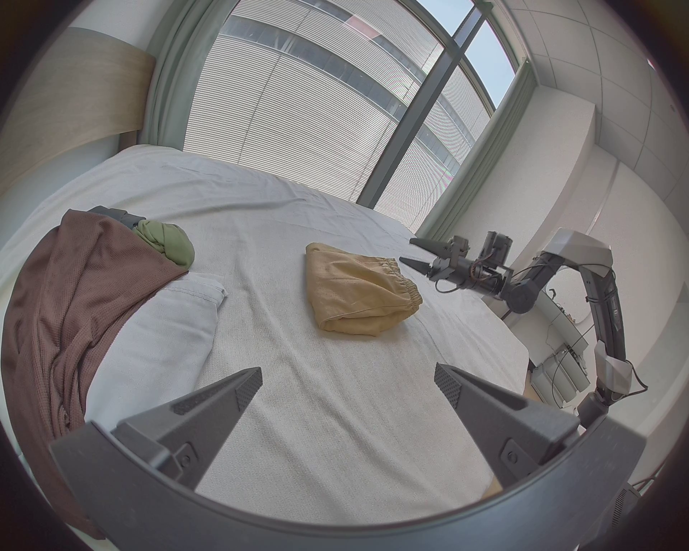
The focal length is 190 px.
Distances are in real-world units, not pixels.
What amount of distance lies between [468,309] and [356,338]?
64.9 centimetres

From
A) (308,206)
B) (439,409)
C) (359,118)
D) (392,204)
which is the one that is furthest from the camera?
(392,204)

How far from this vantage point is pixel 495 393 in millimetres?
48

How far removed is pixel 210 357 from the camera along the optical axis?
0.602 feet

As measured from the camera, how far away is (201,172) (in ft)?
1.793

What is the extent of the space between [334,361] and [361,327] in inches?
3.11

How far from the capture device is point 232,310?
248 millimetres

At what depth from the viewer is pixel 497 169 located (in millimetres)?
1455

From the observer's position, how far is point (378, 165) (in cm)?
133.5

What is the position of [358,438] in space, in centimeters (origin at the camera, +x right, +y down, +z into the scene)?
(1.8, 20.5, 18.6)

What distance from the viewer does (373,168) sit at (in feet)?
4.405

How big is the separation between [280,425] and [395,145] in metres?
1.632

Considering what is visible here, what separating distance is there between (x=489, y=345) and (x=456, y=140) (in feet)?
5.667

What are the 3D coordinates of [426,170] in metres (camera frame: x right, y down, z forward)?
(0.715, -0.929, 1.410)

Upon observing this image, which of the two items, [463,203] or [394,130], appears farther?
[463,203]

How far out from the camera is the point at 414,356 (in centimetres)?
35.4

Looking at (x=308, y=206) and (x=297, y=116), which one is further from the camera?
(x=297, y=116)

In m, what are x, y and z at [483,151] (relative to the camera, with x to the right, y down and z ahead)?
(1.339, -1.198, 1.309)

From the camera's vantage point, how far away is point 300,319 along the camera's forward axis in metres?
0.300

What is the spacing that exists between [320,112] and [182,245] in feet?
3.935

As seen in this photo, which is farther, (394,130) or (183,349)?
(394,130)

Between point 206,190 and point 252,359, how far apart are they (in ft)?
1.771

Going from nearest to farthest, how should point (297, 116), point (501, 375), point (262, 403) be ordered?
point (262, 403), point (501, 375), point (297, 116)
